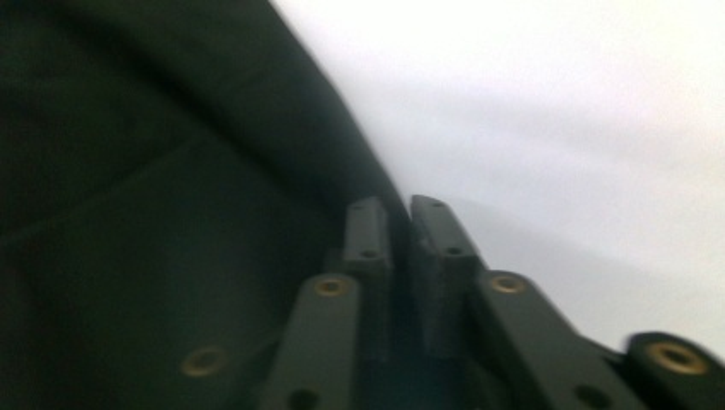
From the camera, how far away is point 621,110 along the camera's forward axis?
150 millimetres

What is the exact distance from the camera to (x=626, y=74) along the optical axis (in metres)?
0.152

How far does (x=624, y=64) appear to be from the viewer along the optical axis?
0.502ft

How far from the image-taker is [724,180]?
14.0 cm

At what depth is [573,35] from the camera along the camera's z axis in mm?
159

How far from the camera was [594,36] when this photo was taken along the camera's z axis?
0.157 meters

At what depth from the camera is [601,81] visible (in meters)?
0.153
